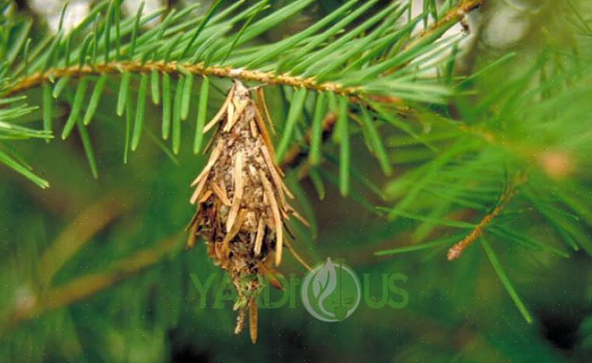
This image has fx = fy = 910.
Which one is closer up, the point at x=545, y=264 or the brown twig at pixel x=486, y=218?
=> The brown twig at pixel x=486, y=218
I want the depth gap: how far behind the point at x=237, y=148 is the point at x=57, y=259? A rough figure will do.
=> About 9 centimeters
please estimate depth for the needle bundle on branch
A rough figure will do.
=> About 15 centimeters
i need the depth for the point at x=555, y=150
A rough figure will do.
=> About 14 centimeters
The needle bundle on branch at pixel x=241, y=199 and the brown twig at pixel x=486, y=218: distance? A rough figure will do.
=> About 5 centimeters
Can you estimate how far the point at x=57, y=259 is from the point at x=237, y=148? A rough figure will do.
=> About 11 centimeters
